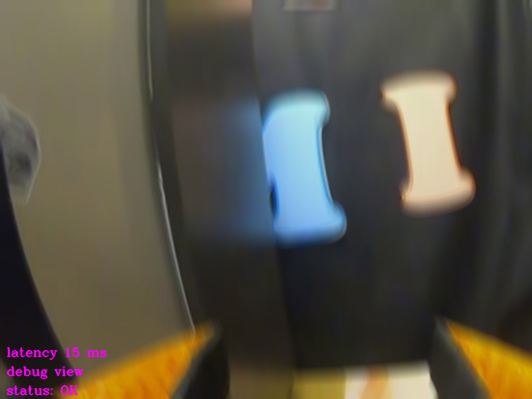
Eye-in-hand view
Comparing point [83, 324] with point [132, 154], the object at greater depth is point [132, 154].
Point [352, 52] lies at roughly 0.840 m from the camera.
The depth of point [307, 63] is 0.839 m.
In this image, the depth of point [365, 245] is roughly 0.837 m.
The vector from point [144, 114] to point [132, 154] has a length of 0.040 m.
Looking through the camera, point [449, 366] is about 0.117 m away.
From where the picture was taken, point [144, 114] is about 0.307 m away.
